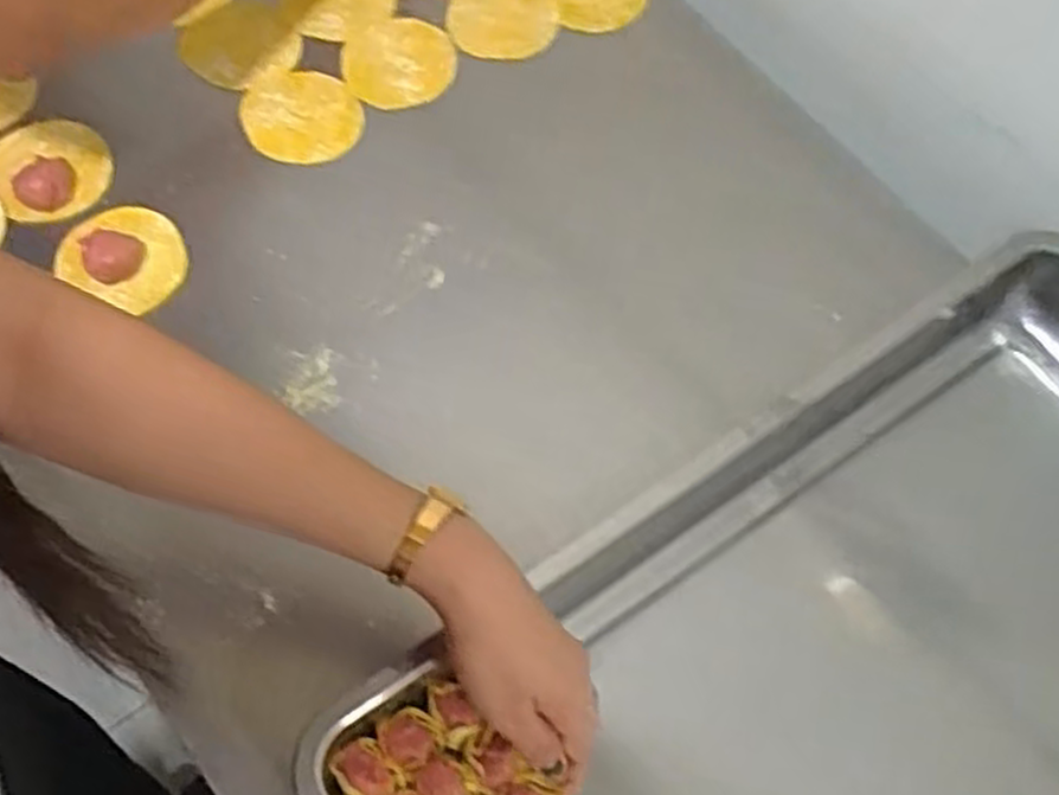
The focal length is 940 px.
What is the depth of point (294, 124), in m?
0.66
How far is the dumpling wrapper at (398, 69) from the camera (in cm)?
68.4
